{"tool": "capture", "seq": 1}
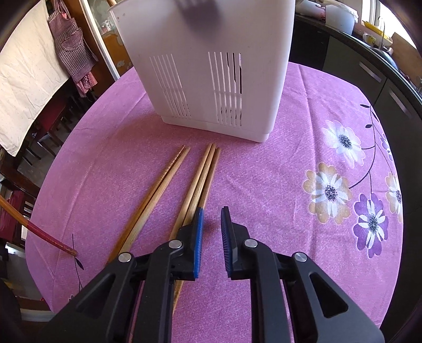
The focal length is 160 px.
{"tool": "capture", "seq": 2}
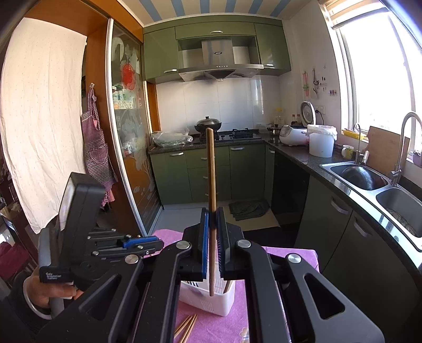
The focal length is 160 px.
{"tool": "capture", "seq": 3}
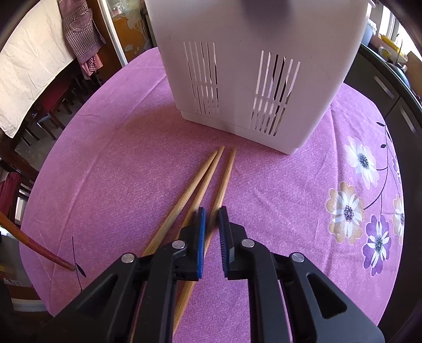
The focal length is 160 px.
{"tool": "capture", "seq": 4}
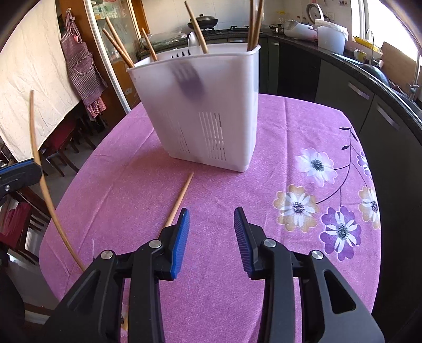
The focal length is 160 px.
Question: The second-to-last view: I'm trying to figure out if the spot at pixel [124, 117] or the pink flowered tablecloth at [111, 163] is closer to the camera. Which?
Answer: The pink flowered tablecloth at [111, 163].

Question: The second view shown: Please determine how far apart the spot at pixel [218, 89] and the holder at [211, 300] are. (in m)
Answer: 2.23 m.

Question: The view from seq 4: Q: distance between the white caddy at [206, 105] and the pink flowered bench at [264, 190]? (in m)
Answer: 0.13 m.

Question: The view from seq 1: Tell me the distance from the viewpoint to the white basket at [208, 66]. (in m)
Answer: 0.10 m.

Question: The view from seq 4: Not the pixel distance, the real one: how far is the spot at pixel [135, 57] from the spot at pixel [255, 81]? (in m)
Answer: 1.67 m.

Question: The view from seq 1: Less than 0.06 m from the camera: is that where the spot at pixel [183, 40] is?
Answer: Nope.

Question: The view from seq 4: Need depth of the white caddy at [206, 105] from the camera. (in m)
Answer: 0.15 m.

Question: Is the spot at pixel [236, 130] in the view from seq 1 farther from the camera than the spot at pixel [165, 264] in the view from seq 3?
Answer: Yep.

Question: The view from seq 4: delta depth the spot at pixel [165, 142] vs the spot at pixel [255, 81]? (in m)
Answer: 0.10 m.

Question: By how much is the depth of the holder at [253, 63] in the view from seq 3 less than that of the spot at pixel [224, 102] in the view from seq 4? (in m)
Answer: 0.06 m.

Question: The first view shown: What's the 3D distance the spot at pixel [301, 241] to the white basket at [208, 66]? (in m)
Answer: 0.16 m.

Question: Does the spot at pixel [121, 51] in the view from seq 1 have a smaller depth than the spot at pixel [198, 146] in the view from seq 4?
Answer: Nope.

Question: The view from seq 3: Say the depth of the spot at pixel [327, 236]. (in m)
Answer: 0.11 m.

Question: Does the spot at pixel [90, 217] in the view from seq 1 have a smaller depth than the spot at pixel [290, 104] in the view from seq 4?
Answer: Yep.

